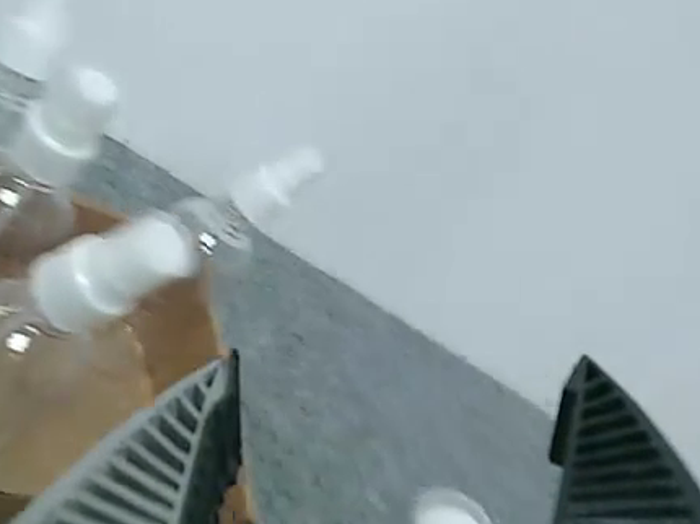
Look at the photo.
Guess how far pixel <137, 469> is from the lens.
About 0.096 metres.
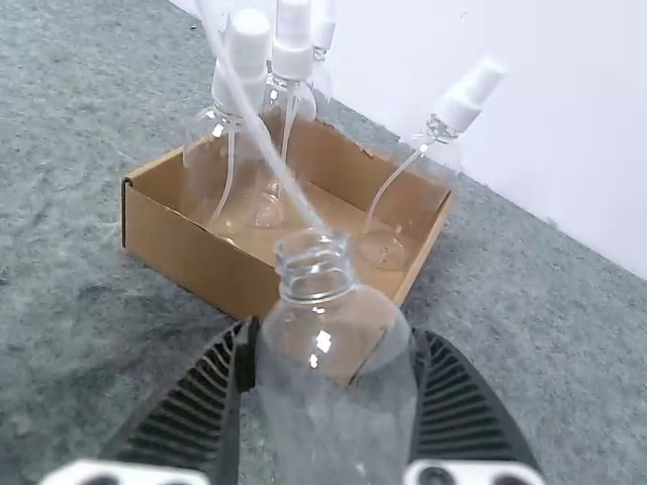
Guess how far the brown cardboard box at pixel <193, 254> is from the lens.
About 0.236 metres.
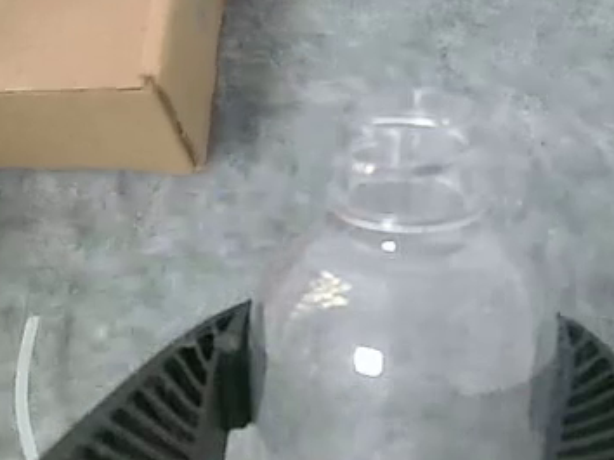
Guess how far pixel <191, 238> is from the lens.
About 0.241 metres.
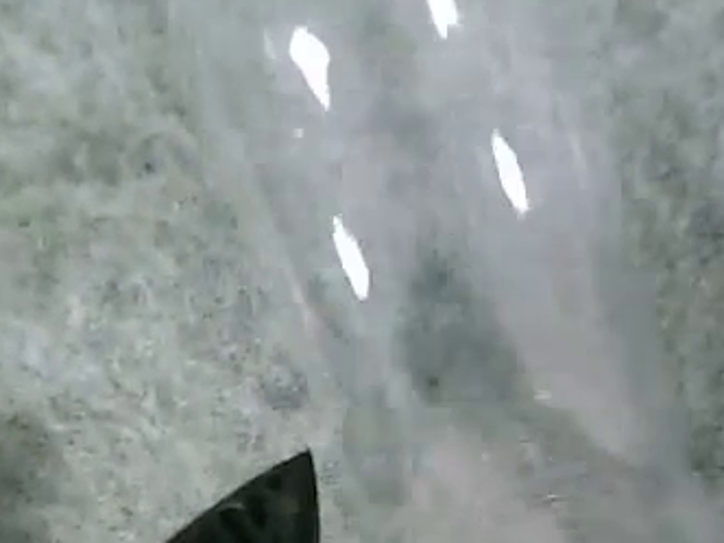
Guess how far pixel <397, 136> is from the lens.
About 0.138 metres.
